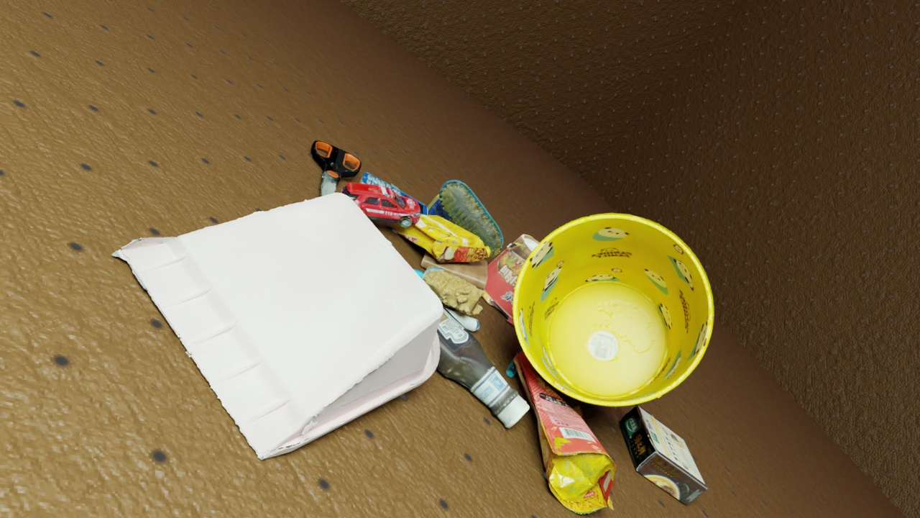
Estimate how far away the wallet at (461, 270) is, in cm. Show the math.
Endpoints: (423, 255), (487, 278)
Real size ≈ 10.3 cm
Apparent size = √((487 - 423)² + (278 - 255)²) = 68 px
Focal length ≈ 660 px
Distance from the camera = focal length × real size / apparent size = 660 × 10.3 / 68 = 100.0 cm
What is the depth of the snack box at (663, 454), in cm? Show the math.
Endpoints: (620, 423), (707, 488)
Real size ≈ 15.9 cm
Apparent size = √((707 - 620)² + (488 - 423)²) = 109 px
Distance from the camera = focal length × real size / apparent size = 660 × 15.9 / 109 = 96.3 cm
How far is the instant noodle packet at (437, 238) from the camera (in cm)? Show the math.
Endpoints: (395, 227), (491, 254)
Real size ≈ 15.0 cm
Apparent size = √((491 - 395)² + (254 - 227)²) = 100 px
Distance from the camera = focal length × real size / apparent size = 660 × 15.0 / 100 = 99.0 cm
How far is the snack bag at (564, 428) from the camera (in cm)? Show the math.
Endpoints: (524, 354), (569, 510)
Real size ≈ 19.3 cm
Apparent size = √((569 - 524)² + (510 - 354)²) = 162 px
Distance from the camera = focal length × real size / apparent size = 660 × 19.3 / 162 = 78.6 cm
